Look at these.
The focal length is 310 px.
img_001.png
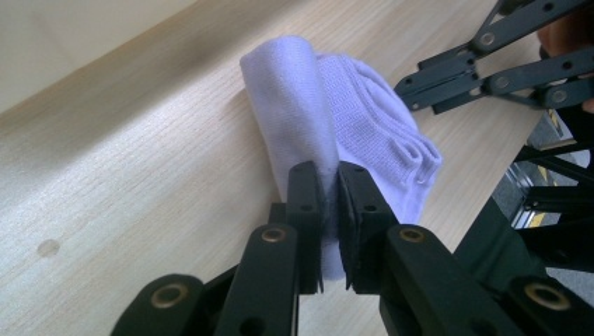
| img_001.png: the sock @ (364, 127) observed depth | 4.5 inches |
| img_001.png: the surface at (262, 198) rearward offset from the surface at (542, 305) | 3.7 inches |
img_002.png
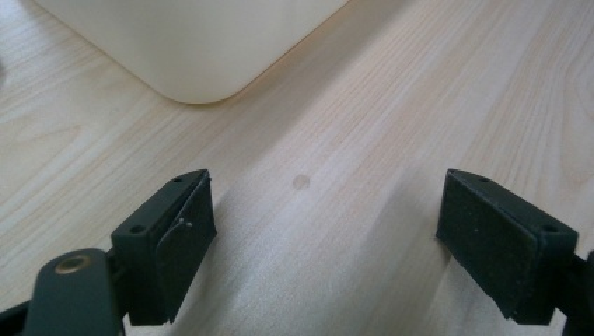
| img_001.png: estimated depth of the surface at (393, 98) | 4.9 inches |
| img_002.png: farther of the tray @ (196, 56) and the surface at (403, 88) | the surface at (403, 88) |
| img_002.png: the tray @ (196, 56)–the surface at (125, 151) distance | 1.9 inches |
